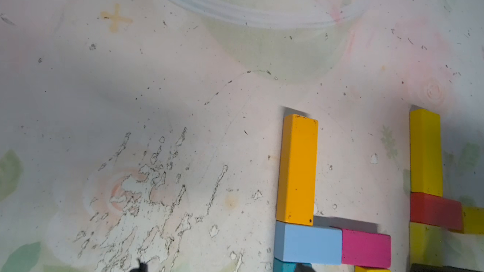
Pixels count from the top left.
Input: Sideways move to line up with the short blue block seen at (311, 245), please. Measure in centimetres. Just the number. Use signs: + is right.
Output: 7.6
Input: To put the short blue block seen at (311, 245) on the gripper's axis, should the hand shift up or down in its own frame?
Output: down
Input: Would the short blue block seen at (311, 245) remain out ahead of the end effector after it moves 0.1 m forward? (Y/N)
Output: N
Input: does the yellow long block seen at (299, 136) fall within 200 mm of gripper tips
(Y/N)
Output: Y
